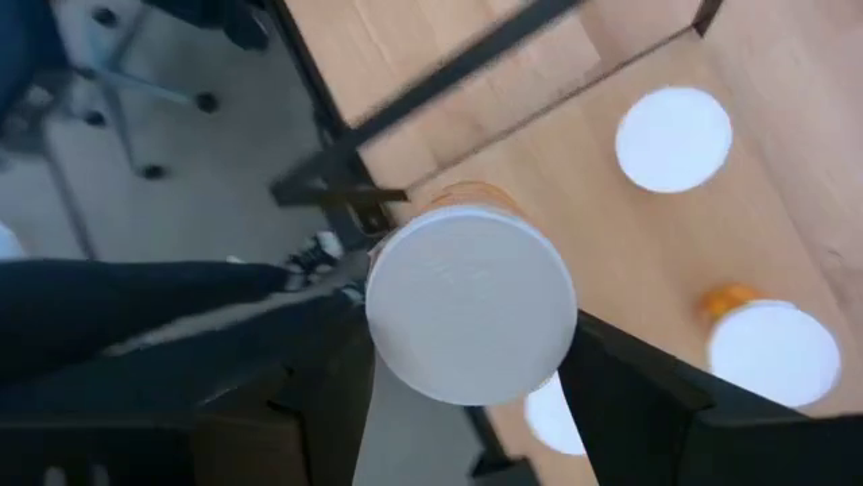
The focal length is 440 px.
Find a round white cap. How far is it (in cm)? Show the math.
Location: (672, 142)
Edge pixels: (674, 88), (674, 192)
Size in the image = 192 - 88 = 104 px
Physical size ~ 4.4 cm
Distance = focal length * physical size / size in the image = 440 * 4.4 / 104 = 18.6 cm
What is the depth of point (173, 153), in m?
1.545
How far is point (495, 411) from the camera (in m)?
0.327
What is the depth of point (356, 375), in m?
0.084
